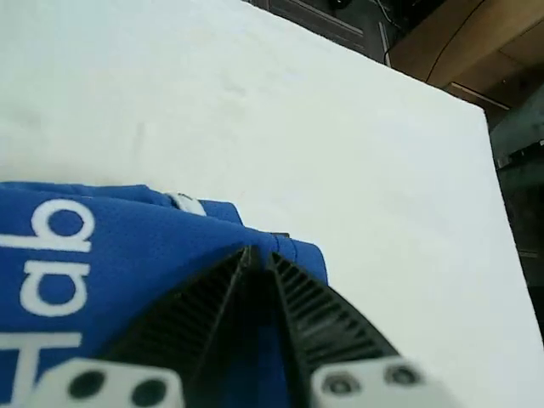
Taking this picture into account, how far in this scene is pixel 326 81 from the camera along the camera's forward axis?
0.26 meters

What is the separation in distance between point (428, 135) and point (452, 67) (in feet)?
3.70

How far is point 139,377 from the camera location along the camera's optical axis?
0.07 meters

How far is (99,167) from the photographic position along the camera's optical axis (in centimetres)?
16.6

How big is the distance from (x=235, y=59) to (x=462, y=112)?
217 mm

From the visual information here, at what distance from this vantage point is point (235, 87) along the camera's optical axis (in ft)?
0.72

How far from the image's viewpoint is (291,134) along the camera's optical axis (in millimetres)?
228

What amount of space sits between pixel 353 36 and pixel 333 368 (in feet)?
4.80

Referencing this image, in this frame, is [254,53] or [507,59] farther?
[507,59]

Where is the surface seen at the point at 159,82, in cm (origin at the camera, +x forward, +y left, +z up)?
(19.5, 6.2, 6.2)

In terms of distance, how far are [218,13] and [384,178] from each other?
0.15m

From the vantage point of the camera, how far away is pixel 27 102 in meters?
0.16

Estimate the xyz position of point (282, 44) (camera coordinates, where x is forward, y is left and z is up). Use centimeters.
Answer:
(25.0, -0.1, 10.4)

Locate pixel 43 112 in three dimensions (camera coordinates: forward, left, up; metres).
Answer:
(0.162, 0.100, 0.039)

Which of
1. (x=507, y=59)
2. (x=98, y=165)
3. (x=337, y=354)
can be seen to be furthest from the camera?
(x=507, y=59)

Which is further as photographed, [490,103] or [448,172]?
[490,103]

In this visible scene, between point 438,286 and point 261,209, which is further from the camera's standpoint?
point 438,286

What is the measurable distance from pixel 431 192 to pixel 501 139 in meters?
1.18

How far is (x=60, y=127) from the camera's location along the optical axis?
0.16m

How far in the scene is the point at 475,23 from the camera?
1201 millimetres

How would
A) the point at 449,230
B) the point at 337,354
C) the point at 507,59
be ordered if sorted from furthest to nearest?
the point at 507,59 → the point at 449,230 → the point at 337,354

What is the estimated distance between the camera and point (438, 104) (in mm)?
322
